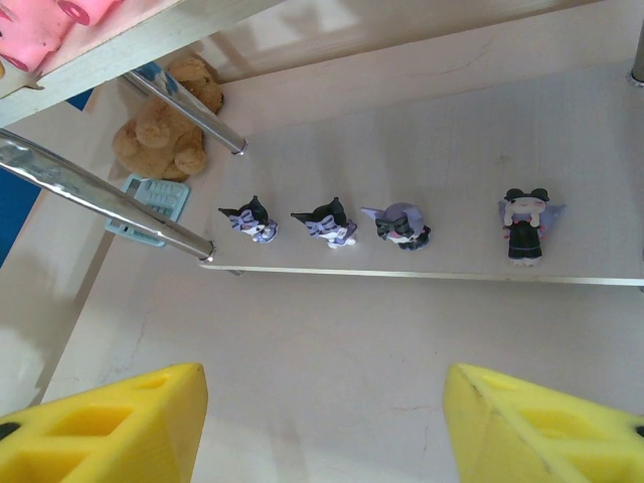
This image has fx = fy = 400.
**Of the statements the dark purple-and-white figurine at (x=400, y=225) is nearer or the pink pig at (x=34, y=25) is nearer, regarding closeness to the lens, which one holds?**
the pink pig is nearer

**Would the pink pig need a longer hook than the dark purple-and-white figurine to pull it in to the camera?**
no

**Does a band rising from the image's bottom edge touch the dark purple-and-white figurine before it touches the pink pig?**
yes

**Sweeping a vertical line from the image's left edge toward its right, would it reach the pink pig before the dark purple-and-white figurine?**
yes

**Suppose a coordinate system puts the pink pig at a lower x than the dark purple-and-white figurine. Toward which image side, left or right, does x increase?**
right

